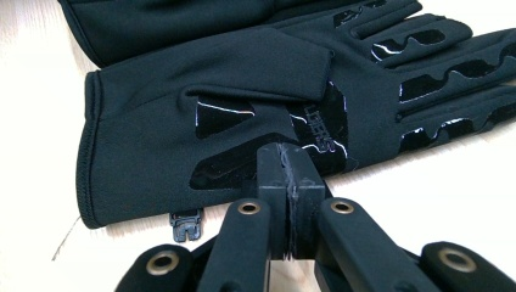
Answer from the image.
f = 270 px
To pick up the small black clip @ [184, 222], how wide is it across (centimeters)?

about 1.1 centimeters

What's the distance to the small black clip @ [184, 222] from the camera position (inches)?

about 4.2 inches

